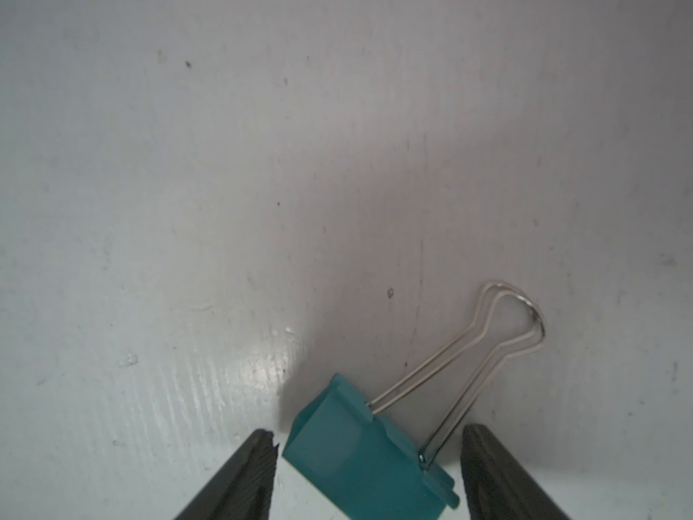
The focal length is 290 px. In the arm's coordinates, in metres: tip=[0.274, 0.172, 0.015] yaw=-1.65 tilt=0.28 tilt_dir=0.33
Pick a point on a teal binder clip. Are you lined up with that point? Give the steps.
Teal binder clip: pixel (349, 450)
Going straight down, the gripper lands at: (353, 435)
Gap right in the image ≈ -0.001 m
Gap up in the image ≈ 0.003 m
Image right, in the arm's axes = (cos(yaw), sin(yaw)) = (cos(-1.65), sin(-1.65)) = (-0.079, -0.997)
Image up, in the arm's axes = (-sin(yaw), cos(yaw)) = (0.997, -0.079)
Move = gap right × image right + gap up × image up = -0.001 × (-0.079, -0.997) + 0.003 × (0.997, -0.079) = (0.003, 0.001) m
Goal = tip + move = (0.274, 0.172) + (0.003, 0.001) = (0.277, 0.173) m
Distance to move = √(0.003² + 0.001²) = 0.003 m
Lined up (within 0.02 m)? 0.003 < 0.02, so yes
